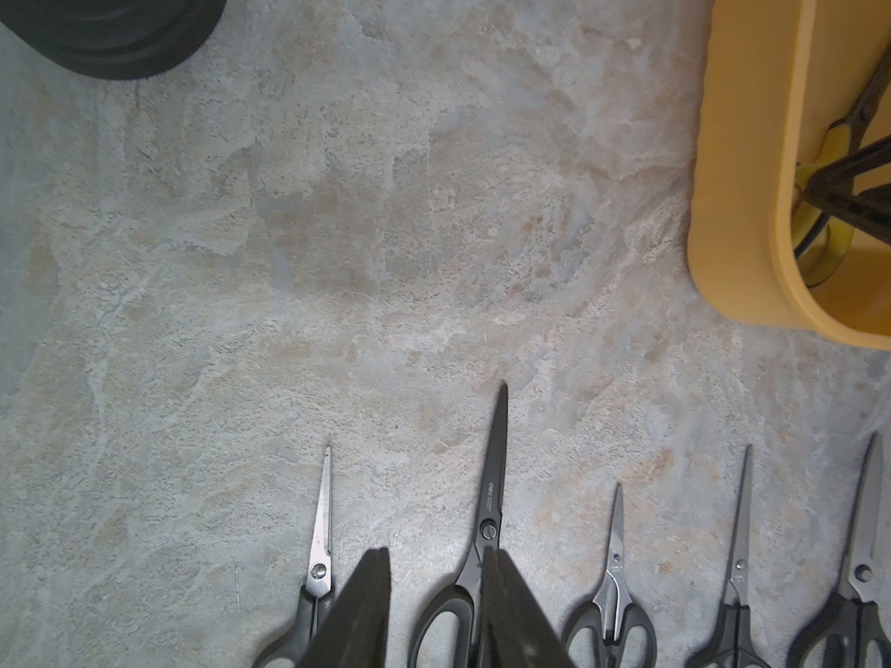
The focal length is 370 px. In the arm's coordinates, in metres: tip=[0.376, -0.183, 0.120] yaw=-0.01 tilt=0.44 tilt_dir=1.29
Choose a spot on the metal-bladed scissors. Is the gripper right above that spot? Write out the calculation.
Metal-bladed scissors: at (611, 613)
Where the gripper would land: (419, 432)
Offset right in the image ≈ 0.111 m
Offset up in the image ≈ -0.105 m
Image right, in the arm's axes = (cos(yaw), sin(yaw)) = (cos(-0.01), sin(-0.01)) = (1.000, -0.010)
Image up, in the arm's axes = (-sin(yaw), cos(yaw)) = (0.010, 1.000)
Move = offset right × image right + offset up × image up = 0.111 × (1.000, -0.010) + (-0.105) × (0.010, 1.000) = (0.110, -0.106) m
Target = tip + move = (0.376, -0.183) + (0.110, -0.106) = (0.486, -0.289) m
Length of the move = √(0.110² + (-0.106)²) = 0.153 m
Lined up (within 0.02 m)? 0.153 ≥ 0.02, so no
